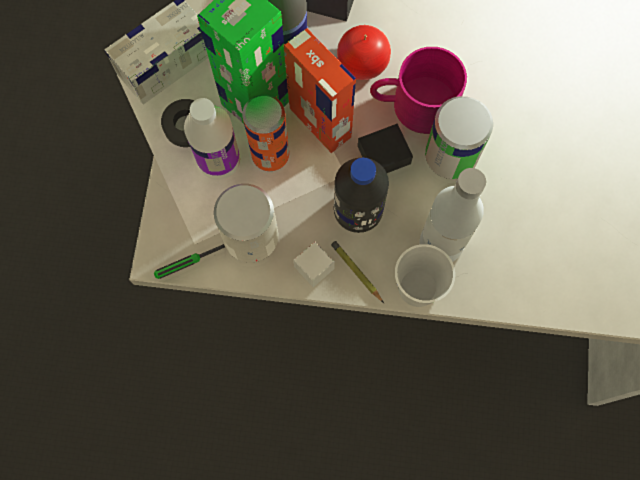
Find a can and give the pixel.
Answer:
(266, 132)

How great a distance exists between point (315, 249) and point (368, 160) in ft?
0.487

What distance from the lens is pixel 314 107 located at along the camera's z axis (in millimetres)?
1025

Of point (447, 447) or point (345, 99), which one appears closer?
point (345, 99)

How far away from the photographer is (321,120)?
1037 mm

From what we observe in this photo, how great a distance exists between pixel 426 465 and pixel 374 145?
0.793 m

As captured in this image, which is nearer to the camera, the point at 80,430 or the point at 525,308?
the point at 525,308

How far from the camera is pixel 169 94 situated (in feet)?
3.712

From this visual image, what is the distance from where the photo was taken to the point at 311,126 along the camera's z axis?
3.588 feet

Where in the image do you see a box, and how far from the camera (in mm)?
[319, 90], 963 mm

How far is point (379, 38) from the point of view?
108.2 centimetres

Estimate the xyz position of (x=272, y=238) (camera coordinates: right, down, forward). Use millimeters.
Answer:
(-61, -2, 1013)

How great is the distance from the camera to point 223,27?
903 millimetres

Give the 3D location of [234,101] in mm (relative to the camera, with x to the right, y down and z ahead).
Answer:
(-115, -187, 1064)

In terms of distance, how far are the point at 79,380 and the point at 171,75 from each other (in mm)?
802

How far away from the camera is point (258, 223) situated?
95.8 centimetres

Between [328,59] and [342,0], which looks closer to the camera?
[328,59]

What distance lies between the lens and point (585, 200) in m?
1.081

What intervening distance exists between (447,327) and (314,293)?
0.697 m
